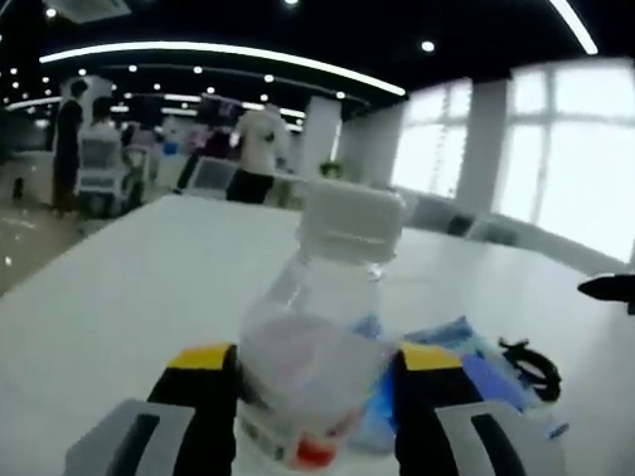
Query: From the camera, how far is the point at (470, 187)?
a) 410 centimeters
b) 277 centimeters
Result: b) 277 centimeters
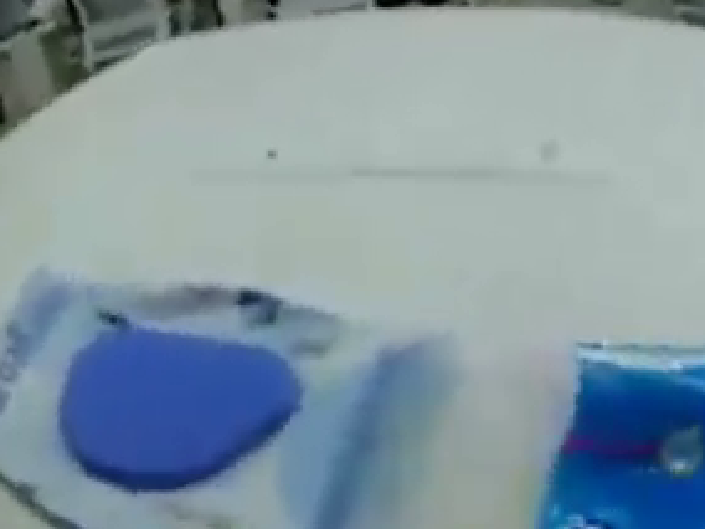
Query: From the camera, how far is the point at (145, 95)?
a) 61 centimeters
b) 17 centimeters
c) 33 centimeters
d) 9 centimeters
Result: a) 61 centimeters
